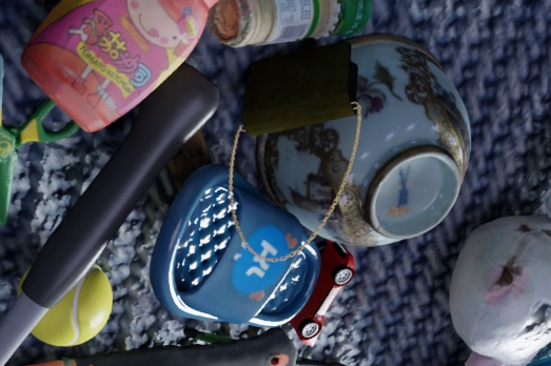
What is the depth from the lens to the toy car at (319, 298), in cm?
78.4
